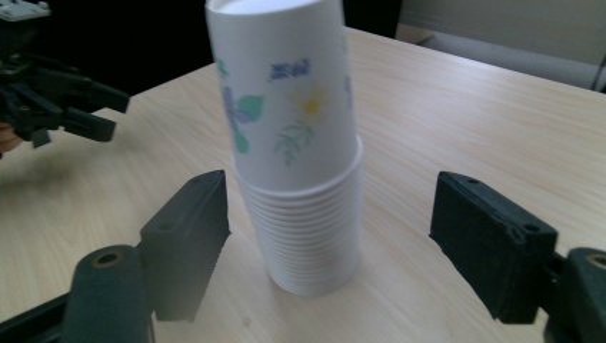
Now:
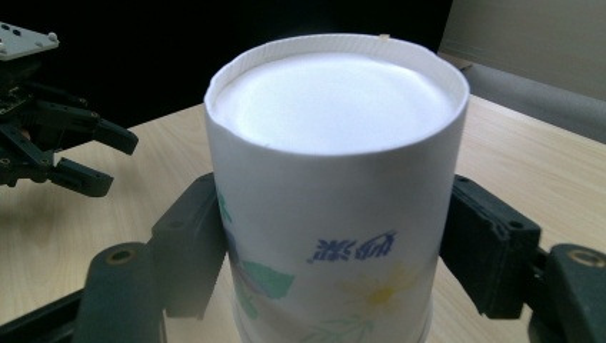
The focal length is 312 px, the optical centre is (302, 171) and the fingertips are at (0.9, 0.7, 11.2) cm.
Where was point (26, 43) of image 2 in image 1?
[24, 9]
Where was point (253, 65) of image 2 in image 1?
out of view
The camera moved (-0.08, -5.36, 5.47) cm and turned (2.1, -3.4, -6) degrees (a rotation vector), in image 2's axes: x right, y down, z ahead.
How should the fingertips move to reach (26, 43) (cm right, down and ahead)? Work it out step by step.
In image 1: (24, 9)
Lens distortion: small
With the camera's turn undone = (24, 9) rotated by (-2.1, 3.4, 6) degrees = (77, 5)
Shift in x = 77 - 26 = 51 px
Pixels from centre = 77 - 302 = -225 px
Depth = (focal length * move right - pixels from centre * move ahead) / shift = (312 * (-0.08) - (-225) * 5.47) / 51 = (-24.96 - (-1230.75)) / 51 = 1205.79 / 51 = 23.6 cm
Right of the camera ~ -21.1 cm
Down from the camera ~ -9.7 cm
Offset = (right, down, depth) - fingertips = (-21.1, -9.7, 23.6) - (0.9, 0.7, 11.2) = (-22.0, -10.4, 12.4) cm
Between the fingers? no
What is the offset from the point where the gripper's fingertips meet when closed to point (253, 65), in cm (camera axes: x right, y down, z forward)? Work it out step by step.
In image 1: out of view, so can't triangulate
Depth ~ 7.8 cm
Right of the camera = (x - centre x) * depth / focal length = (253 - 302) * 7.8 / 312 = -1.2 cm
Down from the camera = (y - centre y) * depth / focal length = (65 - 171) * 7.8 / 312 = -2.6 cm
Offset = (right, down, depth) - fingertips = (-1.2, -2.6, 7.8) - (0.9, 0.7, 11.2) = (-2.1, -3.3, -3.4) cm
Between the fingers? no
